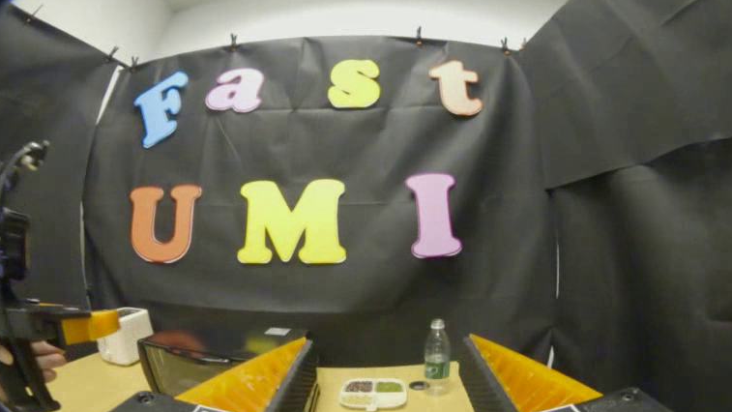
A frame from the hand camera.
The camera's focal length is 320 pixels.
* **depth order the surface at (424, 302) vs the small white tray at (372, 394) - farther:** the surface at (424, 302)
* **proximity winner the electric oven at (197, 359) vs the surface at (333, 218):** the electric oven at (197, 359)
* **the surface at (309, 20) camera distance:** 50.8 in
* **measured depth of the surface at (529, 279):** 35.6 in
